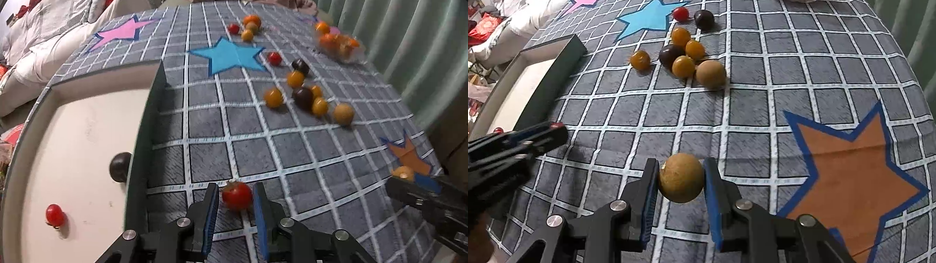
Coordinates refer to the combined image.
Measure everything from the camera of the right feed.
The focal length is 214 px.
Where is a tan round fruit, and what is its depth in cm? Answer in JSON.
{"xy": [681, 177], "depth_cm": 10.1}
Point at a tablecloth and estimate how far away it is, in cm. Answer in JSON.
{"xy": [789, 55], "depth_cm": 19.3}
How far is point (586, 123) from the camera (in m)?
0.217
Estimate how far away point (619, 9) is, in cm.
36.7
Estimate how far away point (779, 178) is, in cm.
13.4
